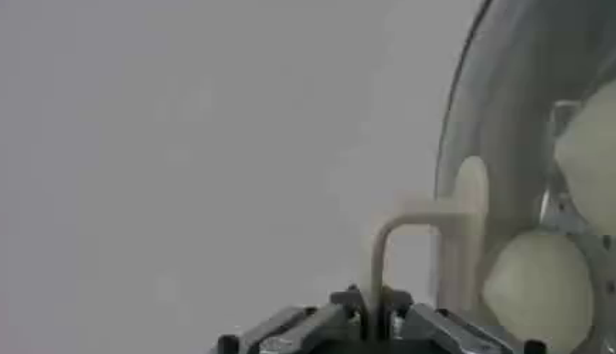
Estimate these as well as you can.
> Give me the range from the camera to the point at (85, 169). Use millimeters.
Approx. 537 mm.
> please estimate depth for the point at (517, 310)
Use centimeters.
Approx. 26.6 cm.
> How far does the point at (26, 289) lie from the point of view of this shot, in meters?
Approx. 0.560 m.
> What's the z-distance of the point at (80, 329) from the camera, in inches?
Approx. 22.3 in.
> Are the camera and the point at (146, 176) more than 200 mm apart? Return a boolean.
True
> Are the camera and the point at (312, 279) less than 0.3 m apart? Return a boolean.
False
